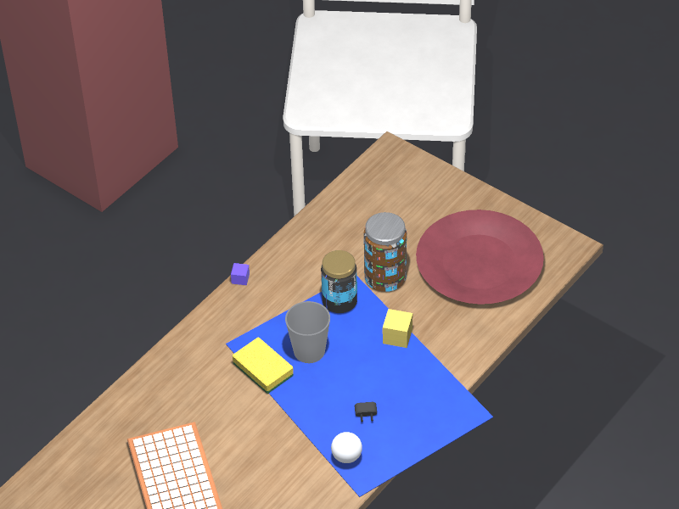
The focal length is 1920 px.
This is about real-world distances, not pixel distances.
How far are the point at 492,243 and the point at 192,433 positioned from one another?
0.754 m

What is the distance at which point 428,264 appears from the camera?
382.5 cm

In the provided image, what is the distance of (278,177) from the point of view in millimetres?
4945

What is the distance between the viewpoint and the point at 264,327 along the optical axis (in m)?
3.737

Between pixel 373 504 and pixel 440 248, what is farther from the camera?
pixel 373 504

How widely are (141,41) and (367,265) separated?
118.2 centimetres

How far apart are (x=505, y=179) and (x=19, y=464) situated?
145.4 cm

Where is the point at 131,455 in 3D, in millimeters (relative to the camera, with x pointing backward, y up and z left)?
(-3525, -369, 382)

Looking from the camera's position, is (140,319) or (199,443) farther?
(140,319)

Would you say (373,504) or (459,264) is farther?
(373,504)

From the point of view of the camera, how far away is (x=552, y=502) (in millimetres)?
4249

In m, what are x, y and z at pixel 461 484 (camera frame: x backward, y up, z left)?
(-4.286, -0.516, -0.273)

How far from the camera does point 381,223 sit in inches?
146.23

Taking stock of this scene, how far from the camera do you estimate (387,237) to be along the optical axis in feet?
12.106

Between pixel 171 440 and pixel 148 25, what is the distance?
1.445 m

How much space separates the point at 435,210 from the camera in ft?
12.935

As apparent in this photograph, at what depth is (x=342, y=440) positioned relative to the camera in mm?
3481

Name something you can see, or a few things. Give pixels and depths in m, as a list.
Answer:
- plate (479,256): 3.849 m
- sponge (262,365): 3.640 m
